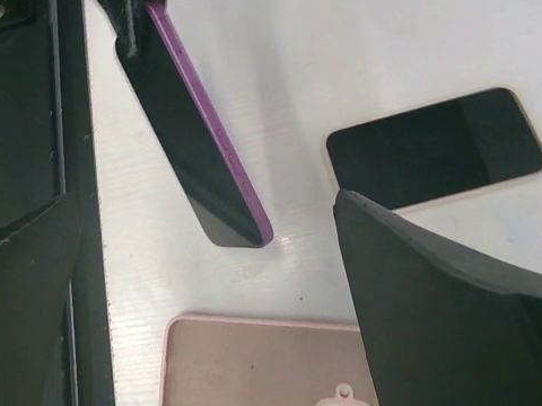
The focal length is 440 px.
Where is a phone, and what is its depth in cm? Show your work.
Position in the image: (455, 146)
Endpoints: (335, 177), (531, 126)
Size in the image = √((531 − 335)² + (177 − 126)²) = 203 px
Actual size ≈ 14.5 cm
Depth = focal length × actual size / size in the image = 440 × 14.5 / 203 = 31.4 cm
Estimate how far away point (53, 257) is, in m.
0.123
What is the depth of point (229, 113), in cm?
36.7
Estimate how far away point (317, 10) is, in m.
0.382
